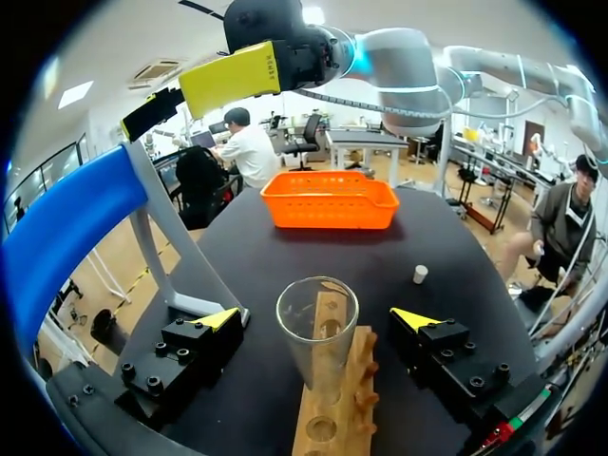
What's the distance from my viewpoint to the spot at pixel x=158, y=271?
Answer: 231 millimetres.
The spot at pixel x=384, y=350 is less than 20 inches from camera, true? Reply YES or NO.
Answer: YES.
